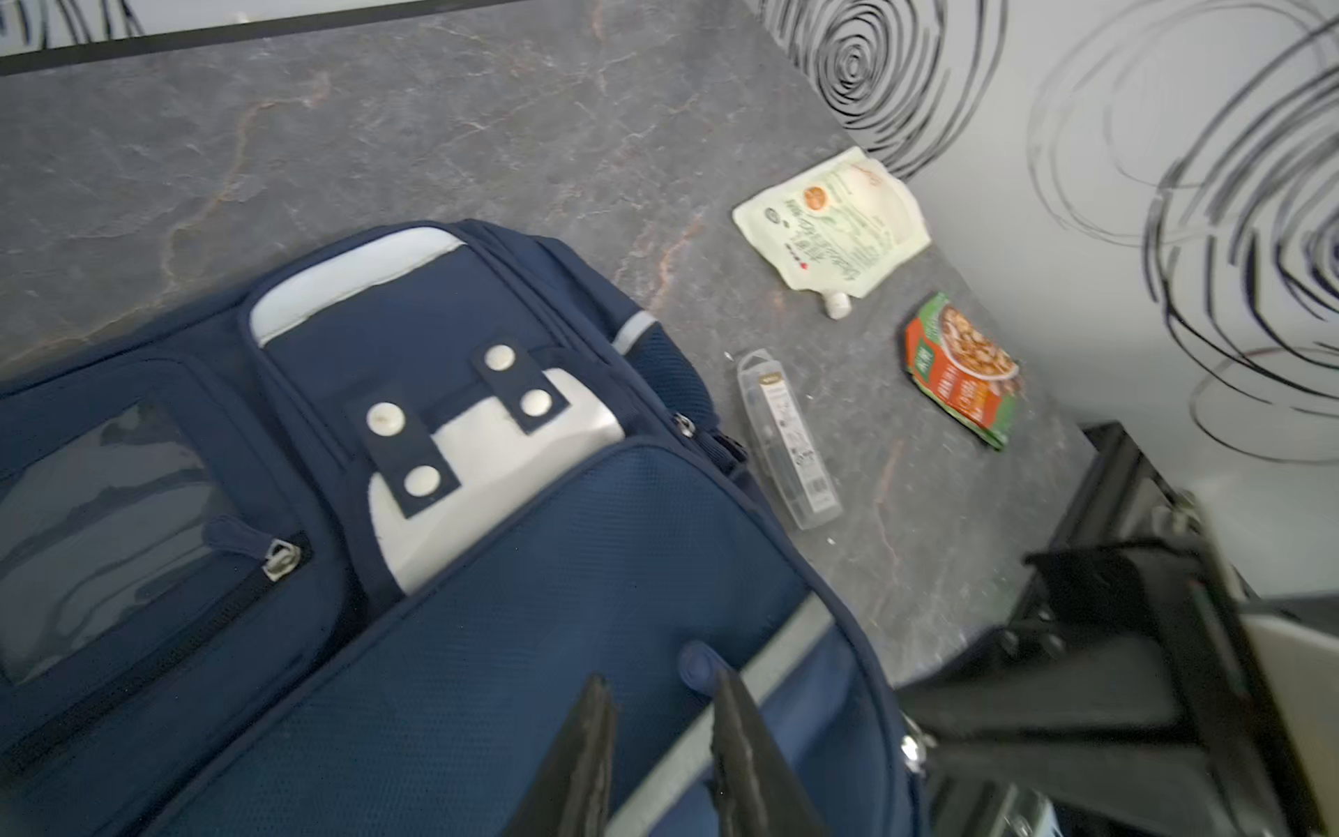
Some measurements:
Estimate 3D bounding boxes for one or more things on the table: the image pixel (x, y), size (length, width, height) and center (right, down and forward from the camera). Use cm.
clear plastic case: [784, 439], [13.5, 3.9, 2.0], [8.8, 1.6, 37.9] cm

